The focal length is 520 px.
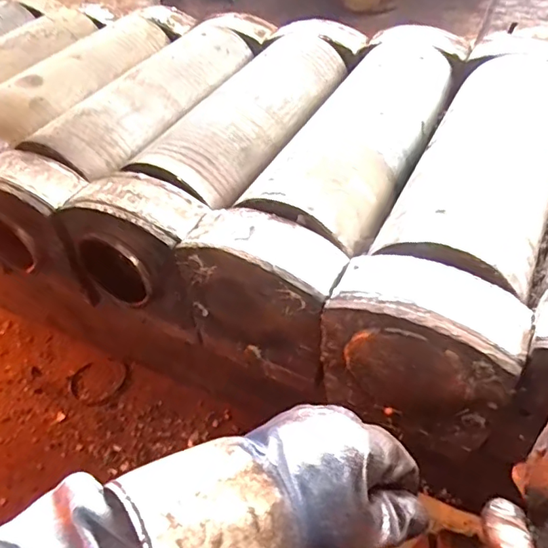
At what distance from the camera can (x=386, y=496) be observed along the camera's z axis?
1.126 feet

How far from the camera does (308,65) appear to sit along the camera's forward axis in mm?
762

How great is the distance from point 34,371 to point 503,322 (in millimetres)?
849

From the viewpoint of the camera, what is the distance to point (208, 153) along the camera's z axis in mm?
596

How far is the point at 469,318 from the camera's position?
410 millimetres

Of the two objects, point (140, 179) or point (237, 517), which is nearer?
point (237, 517)

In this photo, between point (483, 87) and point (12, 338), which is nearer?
point (483, 87)

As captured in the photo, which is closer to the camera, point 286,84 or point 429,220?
point 429,220

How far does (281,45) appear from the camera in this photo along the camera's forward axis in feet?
2.608

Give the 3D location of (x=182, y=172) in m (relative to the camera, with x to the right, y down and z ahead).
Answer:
(-0.100, -0.111, 0.570)

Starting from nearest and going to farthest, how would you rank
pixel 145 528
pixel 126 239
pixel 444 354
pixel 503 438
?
pixel 145 528 < pixel 444 354 < pixel 503 438 < pixel 126 239

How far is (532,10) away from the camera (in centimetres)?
212.5

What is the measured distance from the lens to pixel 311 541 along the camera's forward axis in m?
0.300

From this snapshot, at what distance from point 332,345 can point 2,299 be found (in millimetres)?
803

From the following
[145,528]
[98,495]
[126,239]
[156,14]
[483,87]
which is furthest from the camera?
[156,14]

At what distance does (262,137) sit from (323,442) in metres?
0.425

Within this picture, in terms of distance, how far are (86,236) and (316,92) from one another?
15.23 inches

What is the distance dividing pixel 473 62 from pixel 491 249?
1.403ft

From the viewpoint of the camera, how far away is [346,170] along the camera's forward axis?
551 mm

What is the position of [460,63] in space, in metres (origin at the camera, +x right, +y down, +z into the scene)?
(0.276, -0.311, 0.776)

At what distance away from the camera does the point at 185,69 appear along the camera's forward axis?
30.46 inches

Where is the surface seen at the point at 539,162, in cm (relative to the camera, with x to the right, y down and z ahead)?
(30.0, -12.5, 59.1)

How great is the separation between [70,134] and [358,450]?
517 mm
